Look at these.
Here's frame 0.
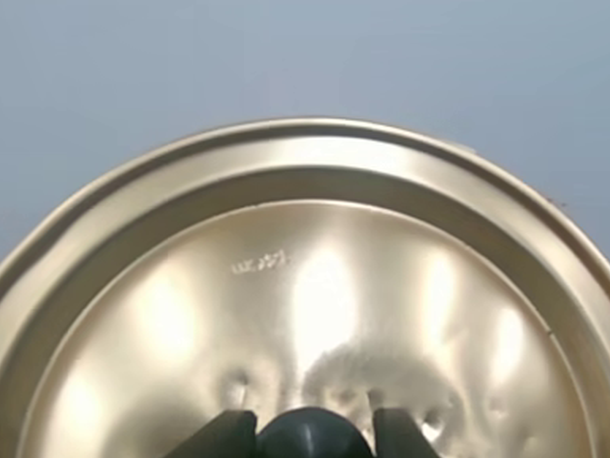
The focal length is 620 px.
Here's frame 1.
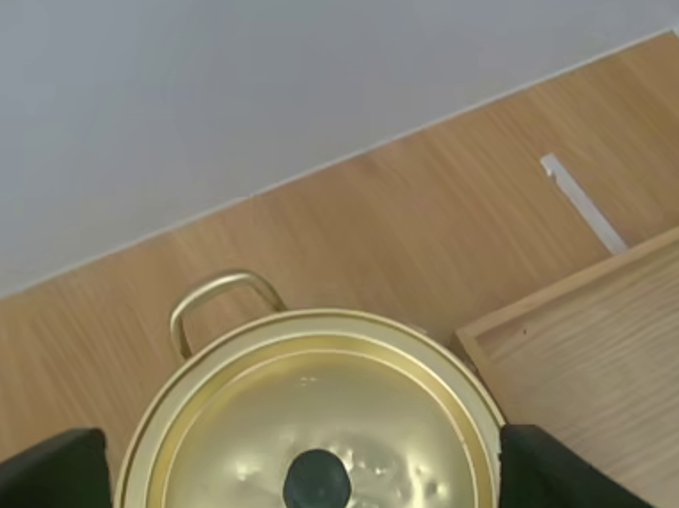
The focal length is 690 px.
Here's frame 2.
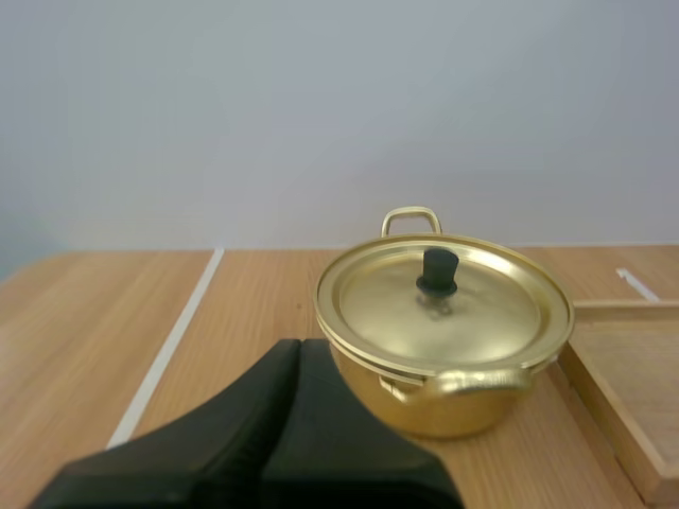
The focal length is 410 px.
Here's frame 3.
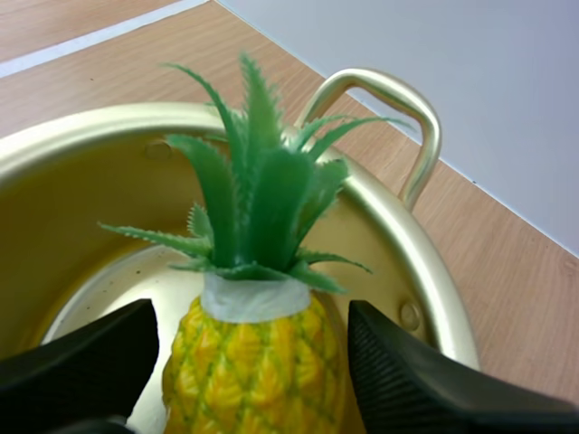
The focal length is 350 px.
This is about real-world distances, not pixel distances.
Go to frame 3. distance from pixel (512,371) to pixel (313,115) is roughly 160 millimetres
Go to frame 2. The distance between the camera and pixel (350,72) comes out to 397 millimetres.
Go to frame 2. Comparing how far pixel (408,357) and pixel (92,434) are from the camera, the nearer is pixel (408,357).
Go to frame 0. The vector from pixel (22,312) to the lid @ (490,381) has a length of 112 millimetres.
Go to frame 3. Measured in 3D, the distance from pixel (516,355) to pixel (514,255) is 63 millimetres.
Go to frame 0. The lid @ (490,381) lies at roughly 145 millimetres from the camera.
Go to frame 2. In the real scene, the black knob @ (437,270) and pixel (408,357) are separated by 64 millimetres, point to point.
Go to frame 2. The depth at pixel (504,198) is 466 millimetres.
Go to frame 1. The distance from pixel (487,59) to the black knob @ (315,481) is 302 millimetres.
